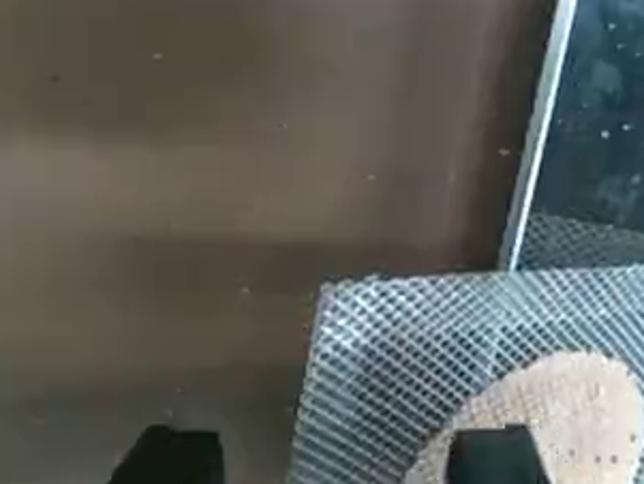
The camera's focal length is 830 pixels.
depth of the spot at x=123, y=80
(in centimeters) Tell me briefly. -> Maybe 15.6 cm.
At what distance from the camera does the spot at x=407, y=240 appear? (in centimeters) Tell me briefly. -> Depth: 18.2 cm.
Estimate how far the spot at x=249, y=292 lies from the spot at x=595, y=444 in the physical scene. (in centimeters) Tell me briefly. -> Roughly 9.2 cm in a straight line.
